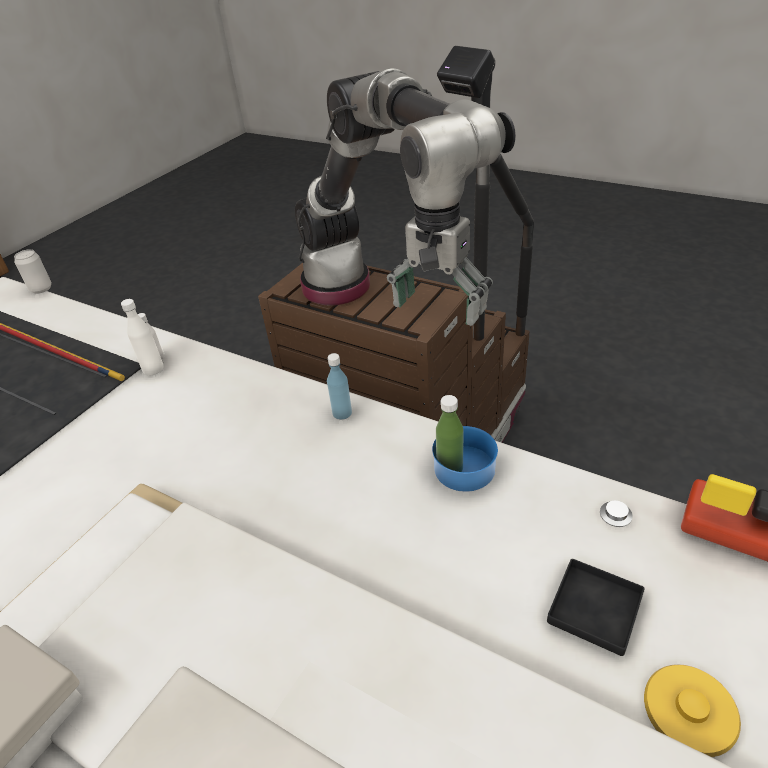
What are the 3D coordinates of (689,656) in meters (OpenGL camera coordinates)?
(0.454, -0.405, -0.948)

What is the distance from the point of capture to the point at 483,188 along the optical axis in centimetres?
154.2

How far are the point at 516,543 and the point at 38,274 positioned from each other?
159.7 centimetres

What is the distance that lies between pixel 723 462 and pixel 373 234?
228.6cm

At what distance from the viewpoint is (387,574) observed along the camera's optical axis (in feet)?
3.59

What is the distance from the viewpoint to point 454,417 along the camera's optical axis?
1.16 meters

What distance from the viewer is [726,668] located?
930 mm

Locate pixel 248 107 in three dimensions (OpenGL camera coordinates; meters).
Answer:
(-1.102, 2.249, -5.183)

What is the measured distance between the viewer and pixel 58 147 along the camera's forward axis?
3.99 metres

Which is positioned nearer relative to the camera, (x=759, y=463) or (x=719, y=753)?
(x=719, y=753)

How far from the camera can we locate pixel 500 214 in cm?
383.4

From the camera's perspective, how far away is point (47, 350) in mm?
1679

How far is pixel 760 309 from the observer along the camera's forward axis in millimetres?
2906

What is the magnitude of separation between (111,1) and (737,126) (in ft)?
12.61

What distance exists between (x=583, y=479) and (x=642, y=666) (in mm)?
365

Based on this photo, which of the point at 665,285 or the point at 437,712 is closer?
the point at 437,712

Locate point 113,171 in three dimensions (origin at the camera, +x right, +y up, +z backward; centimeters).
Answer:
(-185.7, 145.8, -437.3)

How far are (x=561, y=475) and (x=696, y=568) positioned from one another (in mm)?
279

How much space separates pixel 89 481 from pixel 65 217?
3.45 meters

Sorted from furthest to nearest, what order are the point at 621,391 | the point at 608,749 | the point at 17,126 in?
the point at 17,126
the point at 621,391
the point at 608,749

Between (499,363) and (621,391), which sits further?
(621,391)

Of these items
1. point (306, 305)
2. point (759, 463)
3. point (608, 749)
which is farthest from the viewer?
point (759, 463)

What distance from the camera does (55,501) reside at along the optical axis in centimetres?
127.9
